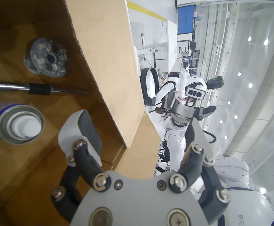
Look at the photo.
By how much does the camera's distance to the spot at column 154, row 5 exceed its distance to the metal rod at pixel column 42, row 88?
2.19 meters

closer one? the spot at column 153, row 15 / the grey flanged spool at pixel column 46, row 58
the grey flanged spool at pixel column 46, row 58

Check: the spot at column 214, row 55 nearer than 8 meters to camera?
yes

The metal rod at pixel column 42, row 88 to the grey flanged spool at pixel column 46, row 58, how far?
0.06 meters

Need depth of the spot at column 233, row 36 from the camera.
4.41 meters

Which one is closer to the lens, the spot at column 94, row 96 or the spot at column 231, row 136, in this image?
the spot at column 94, row 96

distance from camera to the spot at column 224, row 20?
4.32 meters

